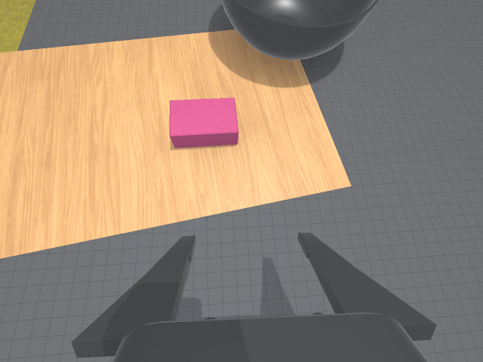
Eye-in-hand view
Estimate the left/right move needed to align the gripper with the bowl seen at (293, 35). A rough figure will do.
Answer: My estimate is 6 centimeters right.
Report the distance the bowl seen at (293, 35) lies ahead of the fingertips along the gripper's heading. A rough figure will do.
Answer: The bowl seen at (293, 35): 14 centimeters.
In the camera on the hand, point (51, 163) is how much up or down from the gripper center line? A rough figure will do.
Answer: Moving 2 centimeters up aligns it.
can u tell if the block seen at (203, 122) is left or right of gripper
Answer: Should be left.
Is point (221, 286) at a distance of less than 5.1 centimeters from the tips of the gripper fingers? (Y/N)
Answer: N
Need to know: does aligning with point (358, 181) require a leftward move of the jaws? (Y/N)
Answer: N
